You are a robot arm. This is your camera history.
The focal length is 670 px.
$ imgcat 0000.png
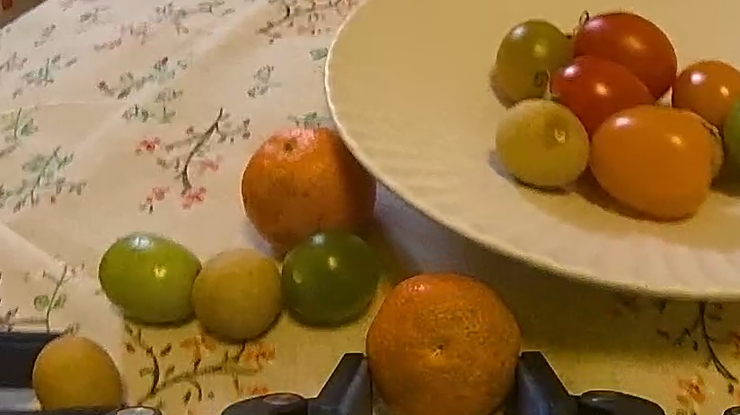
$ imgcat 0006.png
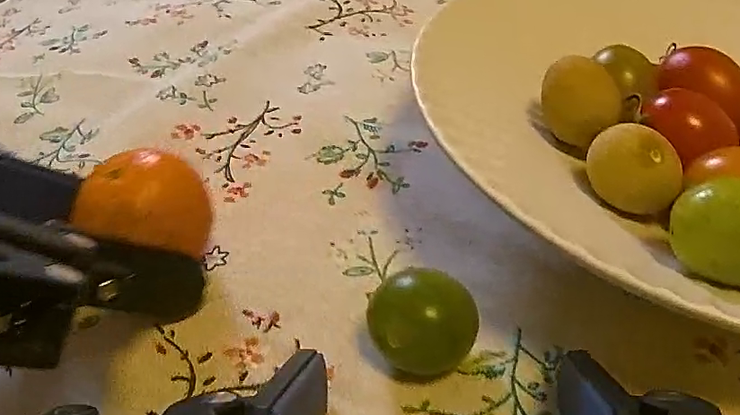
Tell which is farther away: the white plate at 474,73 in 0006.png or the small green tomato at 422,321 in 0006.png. The white plate, it's more distant.
